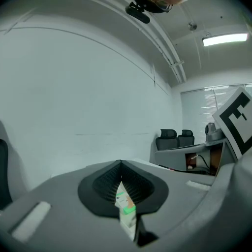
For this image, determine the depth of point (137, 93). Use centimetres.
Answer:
103
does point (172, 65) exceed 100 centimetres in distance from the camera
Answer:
Yes
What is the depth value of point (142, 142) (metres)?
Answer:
1.11
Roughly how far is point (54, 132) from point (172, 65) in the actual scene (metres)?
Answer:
2.61
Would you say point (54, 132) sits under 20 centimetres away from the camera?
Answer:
No
